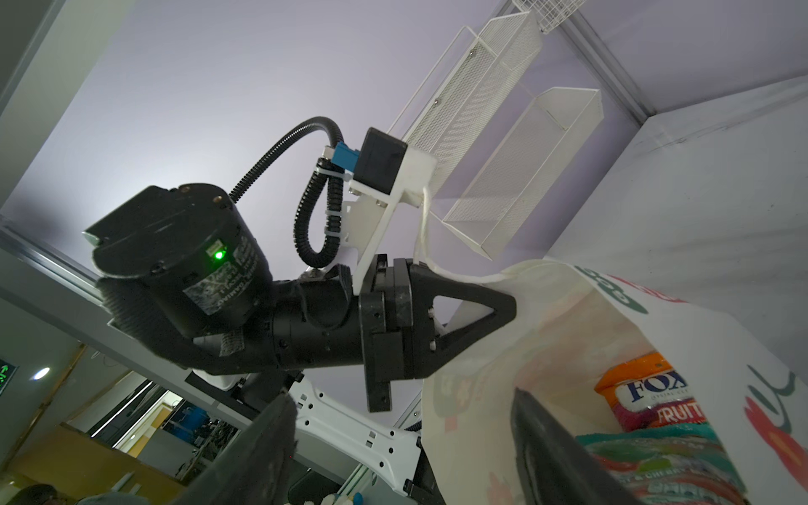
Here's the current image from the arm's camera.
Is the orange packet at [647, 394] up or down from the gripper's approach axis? down
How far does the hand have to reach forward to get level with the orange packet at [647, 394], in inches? 5.1
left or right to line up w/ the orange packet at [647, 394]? right
